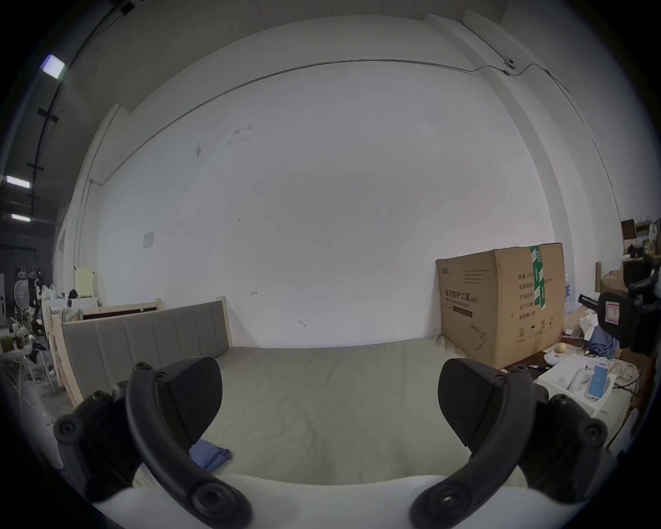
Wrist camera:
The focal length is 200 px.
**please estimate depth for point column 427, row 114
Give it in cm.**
121.3 cm

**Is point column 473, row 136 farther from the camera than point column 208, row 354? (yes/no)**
yes

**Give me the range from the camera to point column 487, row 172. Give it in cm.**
113.1 cm

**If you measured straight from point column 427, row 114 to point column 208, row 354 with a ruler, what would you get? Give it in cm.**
245.9 cm

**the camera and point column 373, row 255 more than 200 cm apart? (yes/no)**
no

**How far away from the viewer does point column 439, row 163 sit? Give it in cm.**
118.9 cm

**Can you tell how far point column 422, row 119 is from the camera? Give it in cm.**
121.8 cm

